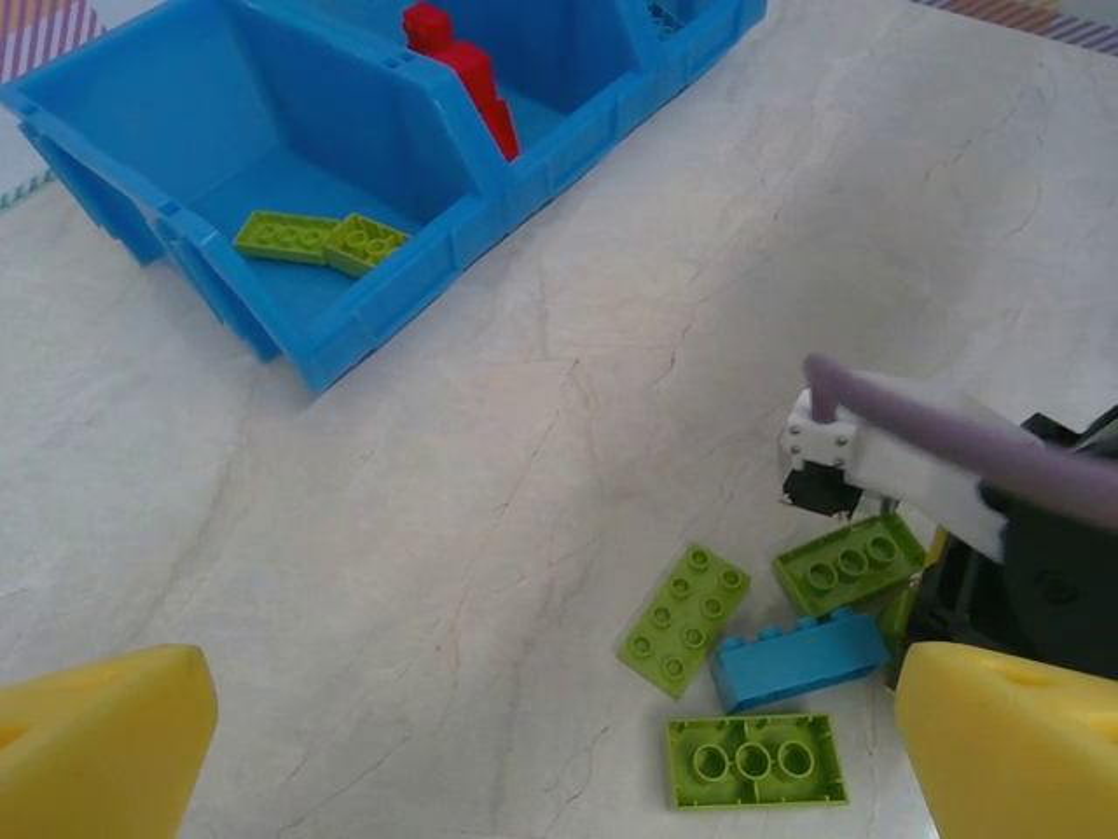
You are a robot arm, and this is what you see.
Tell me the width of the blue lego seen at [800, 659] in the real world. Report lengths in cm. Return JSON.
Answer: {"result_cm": 2.5}
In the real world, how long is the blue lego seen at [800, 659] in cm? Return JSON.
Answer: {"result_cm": 6.8}
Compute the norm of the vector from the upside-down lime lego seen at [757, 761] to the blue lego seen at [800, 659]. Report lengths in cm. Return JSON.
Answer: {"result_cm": 4.3}
